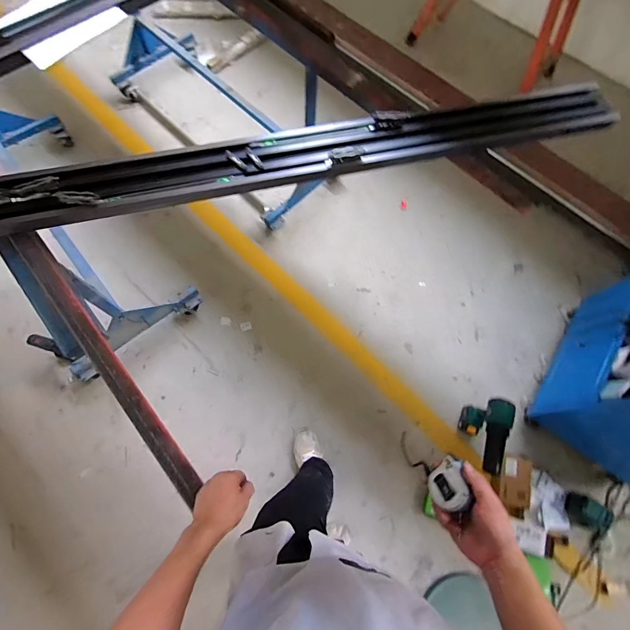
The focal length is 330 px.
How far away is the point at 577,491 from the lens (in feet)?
4.551

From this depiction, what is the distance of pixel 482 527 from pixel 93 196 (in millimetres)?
958

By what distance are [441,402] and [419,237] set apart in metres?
0.877

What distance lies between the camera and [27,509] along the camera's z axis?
55.15 inches

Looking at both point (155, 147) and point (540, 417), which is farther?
point (155, 147)

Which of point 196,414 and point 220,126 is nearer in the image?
point 196,414

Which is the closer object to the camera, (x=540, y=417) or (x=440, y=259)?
(x=540, y=417)

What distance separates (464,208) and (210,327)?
1516 millimetres

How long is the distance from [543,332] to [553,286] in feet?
0.855

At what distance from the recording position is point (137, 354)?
58.78 inches

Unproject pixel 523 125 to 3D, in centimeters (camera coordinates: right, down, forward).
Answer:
(74.5, -67.9, 118.2)

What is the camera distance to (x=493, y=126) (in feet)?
4.148

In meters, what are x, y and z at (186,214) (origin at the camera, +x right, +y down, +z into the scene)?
(-0.683, -0.535, 1.761)

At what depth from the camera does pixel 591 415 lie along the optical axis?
137.2 cm

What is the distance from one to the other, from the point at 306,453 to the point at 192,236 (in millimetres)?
1201

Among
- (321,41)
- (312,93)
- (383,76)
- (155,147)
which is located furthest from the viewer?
(155,147)

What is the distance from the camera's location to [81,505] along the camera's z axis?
4.633 ft

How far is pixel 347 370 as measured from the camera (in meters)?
1.581

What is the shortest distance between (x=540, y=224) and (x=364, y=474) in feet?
5.174

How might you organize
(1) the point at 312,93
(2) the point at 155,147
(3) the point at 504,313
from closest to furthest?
(1) the point at 312,93 → (3) the point at 504,313 → (2) the point at 155,147

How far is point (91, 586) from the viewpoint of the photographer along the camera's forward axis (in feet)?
4.325

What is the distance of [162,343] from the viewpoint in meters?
1.524

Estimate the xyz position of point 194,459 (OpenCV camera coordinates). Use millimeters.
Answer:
(-511, 609, 1398)
